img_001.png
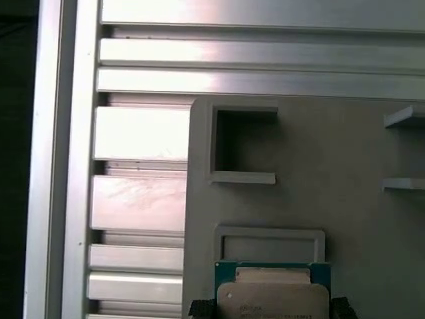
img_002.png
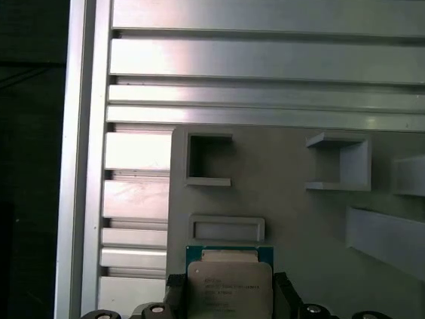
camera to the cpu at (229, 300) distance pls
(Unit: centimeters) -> 14.6 centimetres
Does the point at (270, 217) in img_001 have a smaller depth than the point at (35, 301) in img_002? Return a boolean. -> True
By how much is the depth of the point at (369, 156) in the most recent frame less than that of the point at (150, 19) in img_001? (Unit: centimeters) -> 3.7 centimetres
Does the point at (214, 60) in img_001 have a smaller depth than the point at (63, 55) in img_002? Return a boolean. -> True
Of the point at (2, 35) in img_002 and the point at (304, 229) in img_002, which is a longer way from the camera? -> The point at (2, 35) in img_002
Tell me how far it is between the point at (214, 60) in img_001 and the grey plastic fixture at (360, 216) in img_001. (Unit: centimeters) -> 12.1 centimetres
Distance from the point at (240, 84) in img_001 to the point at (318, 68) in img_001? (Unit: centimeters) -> 4.6 centimetres
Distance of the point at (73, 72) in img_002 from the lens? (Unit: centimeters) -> 25.2 centimetres
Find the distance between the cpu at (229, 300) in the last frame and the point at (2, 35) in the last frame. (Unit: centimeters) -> 140.3 centimetres
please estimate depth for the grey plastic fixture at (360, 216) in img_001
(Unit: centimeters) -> 21.0 centimetres
